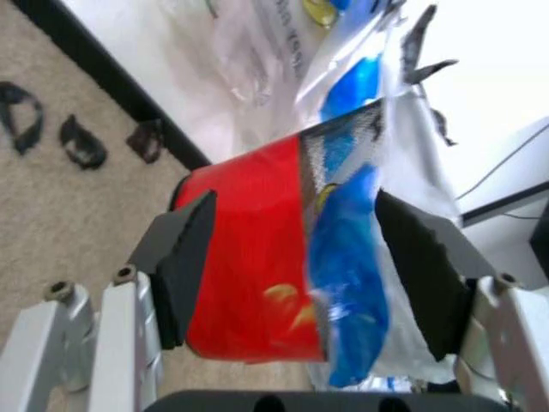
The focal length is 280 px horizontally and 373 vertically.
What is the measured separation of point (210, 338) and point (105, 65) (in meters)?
0.368

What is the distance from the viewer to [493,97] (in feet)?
1.963

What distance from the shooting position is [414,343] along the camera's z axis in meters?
0.210

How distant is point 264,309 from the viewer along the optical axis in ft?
0.779

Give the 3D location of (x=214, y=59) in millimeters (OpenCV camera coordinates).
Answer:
(-83, -155, 388)

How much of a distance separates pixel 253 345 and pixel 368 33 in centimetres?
32.4

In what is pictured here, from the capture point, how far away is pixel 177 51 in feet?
1.447

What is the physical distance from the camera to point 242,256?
0.802ft

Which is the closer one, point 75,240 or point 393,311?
point 393,311

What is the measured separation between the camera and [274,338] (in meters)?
0.240

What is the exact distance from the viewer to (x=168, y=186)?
0.551 m

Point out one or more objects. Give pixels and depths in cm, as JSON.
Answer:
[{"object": "bag", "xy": [347, 275], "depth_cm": 19.4}]

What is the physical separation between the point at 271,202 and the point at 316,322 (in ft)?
0.266

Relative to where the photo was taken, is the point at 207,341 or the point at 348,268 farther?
the point at 207,341

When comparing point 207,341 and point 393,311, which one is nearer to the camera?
point 393,311

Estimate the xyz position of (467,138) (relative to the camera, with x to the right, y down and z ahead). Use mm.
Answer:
(476, -128, 681)

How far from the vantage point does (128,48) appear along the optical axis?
0.427 metres

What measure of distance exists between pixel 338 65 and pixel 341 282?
25.9 centimetres
